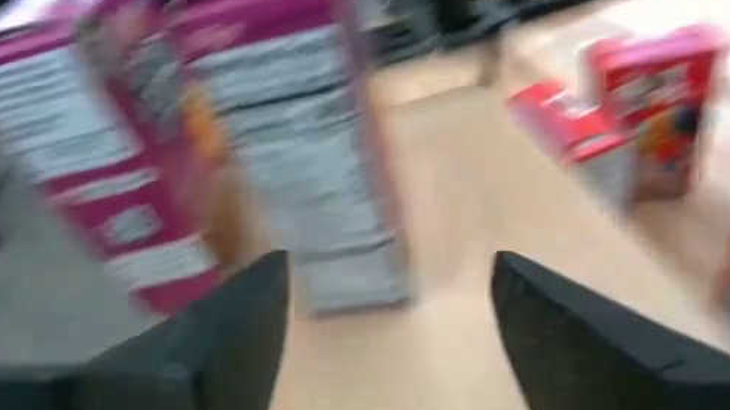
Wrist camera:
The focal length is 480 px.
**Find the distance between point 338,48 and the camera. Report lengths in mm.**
117mm.

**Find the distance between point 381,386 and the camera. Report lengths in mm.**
151mm.

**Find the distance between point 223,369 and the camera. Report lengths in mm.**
64mm.

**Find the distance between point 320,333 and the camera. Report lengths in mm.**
175mm.

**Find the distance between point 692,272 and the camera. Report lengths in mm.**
325mm.

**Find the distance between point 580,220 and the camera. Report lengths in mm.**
184mm.

